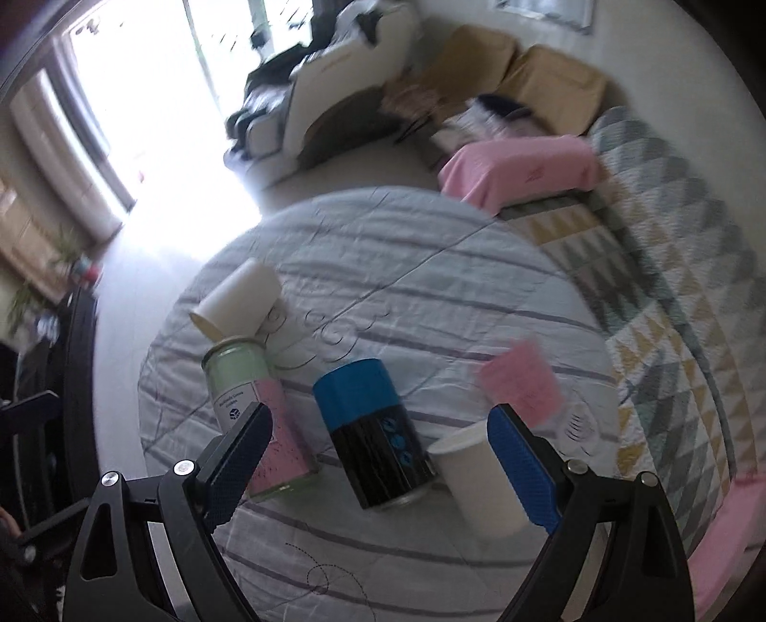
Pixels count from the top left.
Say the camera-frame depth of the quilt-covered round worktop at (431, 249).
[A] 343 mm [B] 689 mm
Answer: [A]
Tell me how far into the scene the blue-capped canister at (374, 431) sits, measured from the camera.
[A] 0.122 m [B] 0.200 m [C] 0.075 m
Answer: [B]
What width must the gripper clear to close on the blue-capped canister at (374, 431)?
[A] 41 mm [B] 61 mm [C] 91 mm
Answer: [B]
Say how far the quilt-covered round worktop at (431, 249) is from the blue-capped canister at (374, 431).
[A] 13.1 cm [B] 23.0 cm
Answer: [B]
